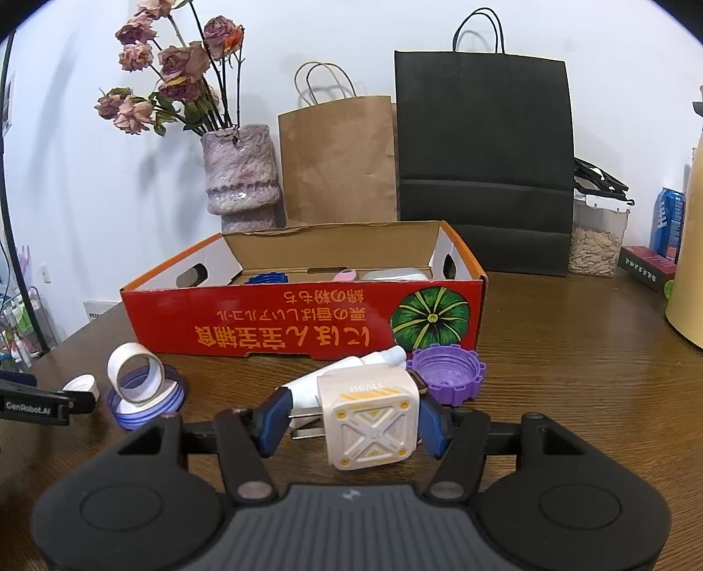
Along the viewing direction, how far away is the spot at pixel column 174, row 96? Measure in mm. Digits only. 362
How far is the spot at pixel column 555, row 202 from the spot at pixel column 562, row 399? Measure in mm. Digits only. 308
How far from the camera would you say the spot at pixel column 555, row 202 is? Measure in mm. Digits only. 374
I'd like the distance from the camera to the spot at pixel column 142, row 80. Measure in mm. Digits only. 530
